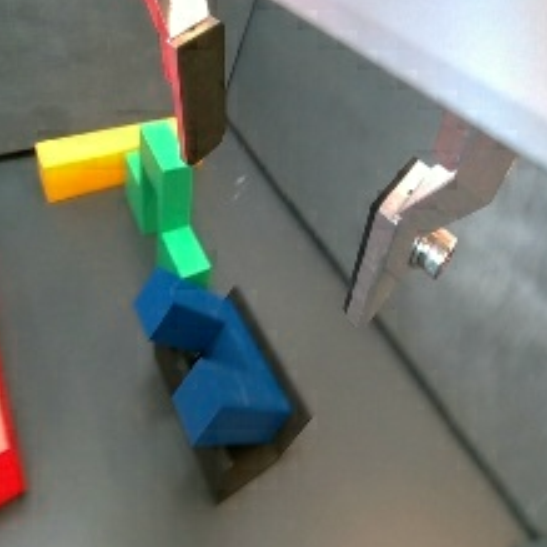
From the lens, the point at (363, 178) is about 49 centimetres away.
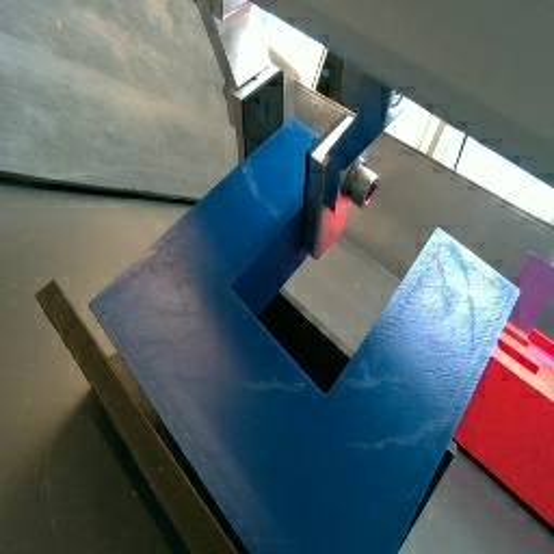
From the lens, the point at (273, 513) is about 8 centimetres away.
